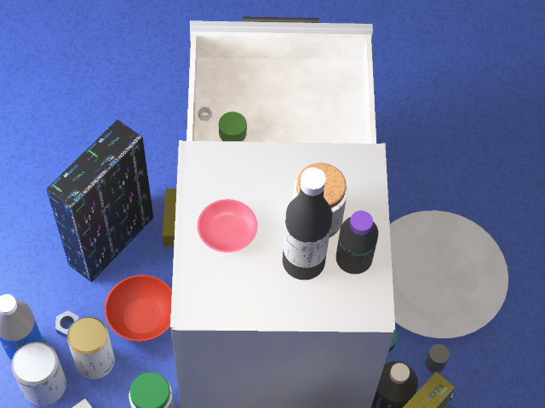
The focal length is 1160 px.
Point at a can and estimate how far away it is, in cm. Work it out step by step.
Position in the image: (91, 348)
Opposite edges: (72, 354), (110, 341)
Span in the image = sqrt((110 - 72)^2 + (354 - 341)^2) = 40 px
True span ≈ 6.4 cm
Distance = focal length * true span / span in the image = 1160 * 6.4 / 40 = 185.6 cm
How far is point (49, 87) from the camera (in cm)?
223.8
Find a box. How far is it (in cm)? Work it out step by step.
Position in the image: (102, 200)
Opposite edges: (62, 241), (145, 158)
Span in the image = sqrt((145 - 62)^2 + (241 - 158)^2) = 117 px
True span ≈ 20.1 cm
Distance = focal length * true span / span in the image = 1160 * 20.1 / 117 = 199.3 cm
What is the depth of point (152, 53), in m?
2.283
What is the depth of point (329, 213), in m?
1.486
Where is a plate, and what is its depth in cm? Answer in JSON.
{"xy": [445, 274], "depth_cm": 206.4}
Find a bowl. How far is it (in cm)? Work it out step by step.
Position in the image: (227, 225)
Opposite edges: (197, 225), (257, 225)
Span in the image = 257 - 197 = 60 px
True span ≈ 8.4 cm
Distance = focal length * true span / span in the image = 1160 * 8.4 / 60 = 162.4 cm
